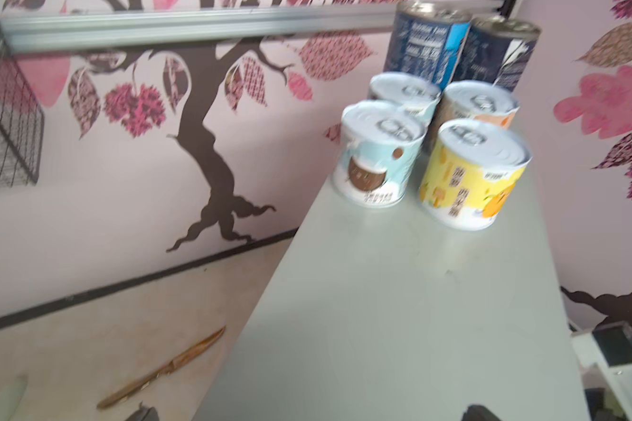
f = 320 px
straight-line distance the tall blue can at (430, 28) to the copper knife at (196, 350): 550 mm
the coconut can at (383, 133)_width: 64 mm
3D dist the coconut can at (383, 133) to the tall dark can at (500, 42): 198 mm
true width of the tall dark can at (500, 42): 70 mm
